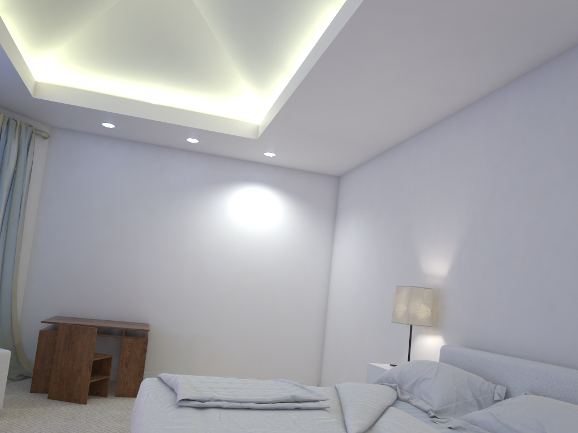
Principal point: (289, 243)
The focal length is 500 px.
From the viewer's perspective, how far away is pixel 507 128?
3.13 m

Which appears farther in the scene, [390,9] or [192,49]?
[192,49]

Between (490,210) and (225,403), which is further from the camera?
(490,210)

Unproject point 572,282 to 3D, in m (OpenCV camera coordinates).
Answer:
(1.42, 0.19, 2.49)

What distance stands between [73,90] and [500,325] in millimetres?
3930

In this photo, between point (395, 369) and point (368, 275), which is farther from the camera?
point (368, 275)

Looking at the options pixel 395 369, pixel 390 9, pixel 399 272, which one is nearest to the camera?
pixel 390 9

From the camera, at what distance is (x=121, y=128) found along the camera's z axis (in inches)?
195

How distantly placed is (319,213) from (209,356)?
2034 mm

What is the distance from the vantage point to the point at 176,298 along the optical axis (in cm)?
533

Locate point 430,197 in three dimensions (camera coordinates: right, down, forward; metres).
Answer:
(1.11, -0.36, 3.89)

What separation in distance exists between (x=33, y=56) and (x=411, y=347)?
3.90 meters

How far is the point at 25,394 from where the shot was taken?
4113mm

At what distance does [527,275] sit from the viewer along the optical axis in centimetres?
280

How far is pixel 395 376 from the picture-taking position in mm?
3000

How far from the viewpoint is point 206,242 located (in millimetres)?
5461

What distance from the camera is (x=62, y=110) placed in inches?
180

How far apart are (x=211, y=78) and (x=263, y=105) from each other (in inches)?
21.0

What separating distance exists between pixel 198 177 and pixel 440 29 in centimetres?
339

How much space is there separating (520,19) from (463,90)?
0.85 meters

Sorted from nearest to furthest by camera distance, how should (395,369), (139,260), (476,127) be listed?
1. (395,369)
2. (476,127)
3. (139,260)

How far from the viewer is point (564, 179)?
2633 millimetres

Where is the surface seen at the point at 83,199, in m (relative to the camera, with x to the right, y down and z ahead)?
(-2.12, -0.45, 5.15)
